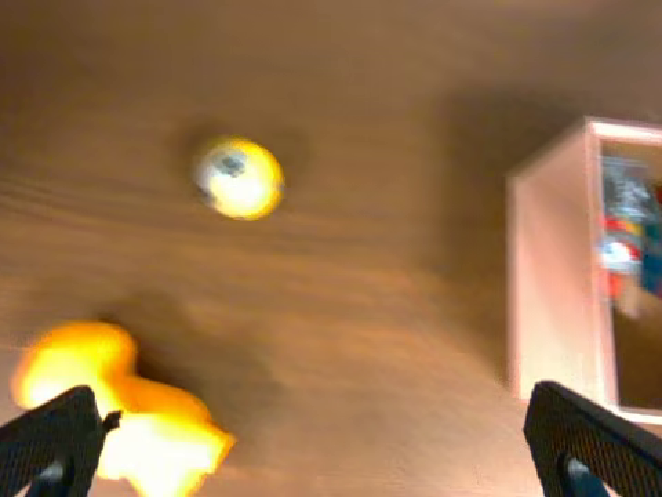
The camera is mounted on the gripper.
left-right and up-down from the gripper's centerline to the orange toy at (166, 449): 90 mm to the left and 149 mm down
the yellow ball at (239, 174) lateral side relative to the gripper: left
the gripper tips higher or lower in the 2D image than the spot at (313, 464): higher
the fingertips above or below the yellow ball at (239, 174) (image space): below
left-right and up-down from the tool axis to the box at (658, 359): 282 mm to the right and 172 mm down
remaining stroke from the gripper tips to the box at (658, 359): 221 mm
